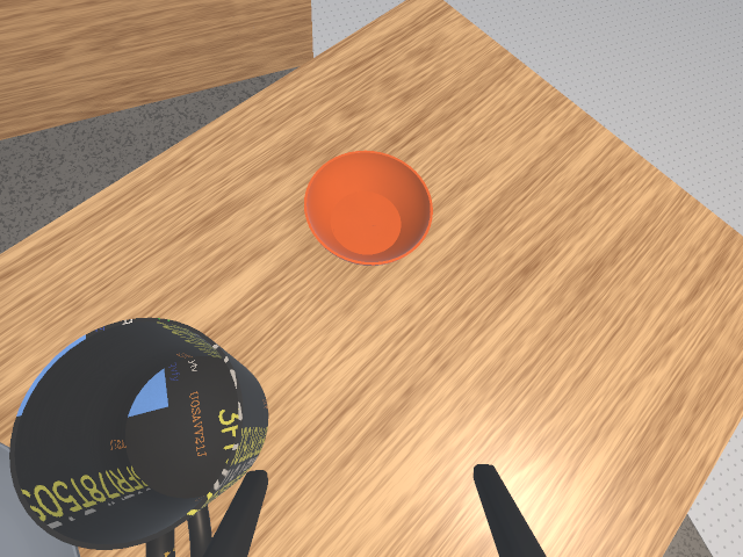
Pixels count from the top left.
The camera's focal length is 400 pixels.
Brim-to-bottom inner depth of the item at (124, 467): 8.1 cm
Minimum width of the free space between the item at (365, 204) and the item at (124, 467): 7.9 cm
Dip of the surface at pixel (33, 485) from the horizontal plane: 89°
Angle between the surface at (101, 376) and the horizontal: 89°
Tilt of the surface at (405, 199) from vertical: 38°
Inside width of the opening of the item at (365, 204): 7.7 cm
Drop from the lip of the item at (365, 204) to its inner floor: 2.3 cm
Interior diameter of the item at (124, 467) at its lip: 7.8 cm
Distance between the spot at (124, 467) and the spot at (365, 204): 20.5 cm
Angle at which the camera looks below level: 69°
